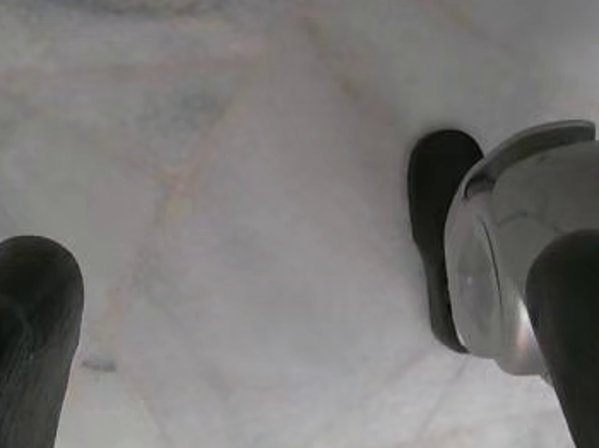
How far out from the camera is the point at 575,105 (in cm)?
59.8

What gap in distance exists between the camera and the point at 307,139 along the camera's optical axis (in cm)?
59.0

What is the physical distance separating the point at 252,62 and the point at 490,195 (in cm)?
30.5

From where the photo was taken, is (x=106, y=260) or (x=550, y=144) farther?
(x=106, y=260)

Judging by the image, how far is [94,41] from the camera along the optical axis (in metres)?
0.577

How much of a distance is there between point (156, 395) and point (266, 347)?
10.7 centimetres

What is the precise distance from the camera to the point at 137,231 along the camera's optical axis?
1.952ft

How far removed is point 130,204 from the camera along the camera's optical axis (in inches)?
23.31

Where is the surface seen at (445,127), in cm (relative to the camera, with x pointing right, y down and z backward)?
(12.2, -8.1, -59.3)

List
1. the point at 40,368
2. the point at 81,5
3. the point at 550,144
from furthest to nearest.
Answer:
1. the point at 81,5
2. the point at 550,144
3. the point at 40,368

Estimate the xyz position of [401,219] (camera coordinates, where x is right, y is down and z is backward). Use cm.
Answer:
(8.6, -0.3, -60.0)

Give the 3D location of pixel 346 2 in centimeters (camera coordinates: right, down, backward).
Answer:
(3.8, -18.2, -58.0)

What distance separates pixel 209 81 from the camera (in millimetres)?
583

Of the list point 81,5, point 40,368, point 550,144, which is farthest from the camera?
point 81,5

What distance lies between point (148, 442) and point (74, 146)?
10.60 inches

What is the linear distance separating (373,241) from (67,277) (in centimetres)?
51.6

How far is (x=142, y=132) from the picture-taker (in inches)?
23.07

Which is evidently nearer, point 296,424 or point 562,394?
point 562,394

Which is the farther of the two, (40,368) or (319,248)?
(319,248)

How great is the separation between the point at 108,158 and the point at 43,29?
0.392ft

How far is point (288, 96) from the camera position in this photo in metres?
0.586

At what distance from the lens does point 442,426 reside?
621 mm

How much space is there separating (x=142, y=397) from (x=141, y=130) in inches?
9.24
